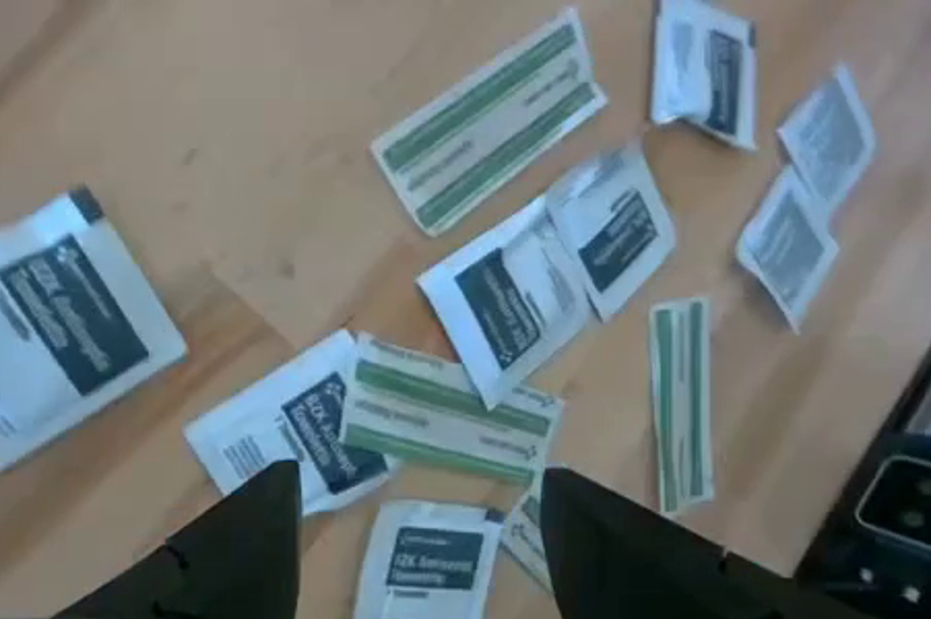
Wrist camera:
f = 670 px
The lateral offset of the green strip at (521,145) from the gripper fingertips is 4 cm to the right.
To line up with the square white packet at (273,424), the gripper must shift left.
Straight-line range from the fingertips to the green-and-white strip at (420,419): 11 cm.
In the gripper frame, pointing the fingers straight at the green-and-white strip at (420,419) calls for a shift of 1 cm to the right and 3 cm down.
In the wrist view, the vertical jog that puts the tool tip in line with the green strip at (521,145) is 5 cm up.
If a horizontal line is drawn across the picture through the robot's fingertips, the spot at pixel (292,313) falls above it.
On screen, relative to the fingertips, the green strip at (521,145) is higher.
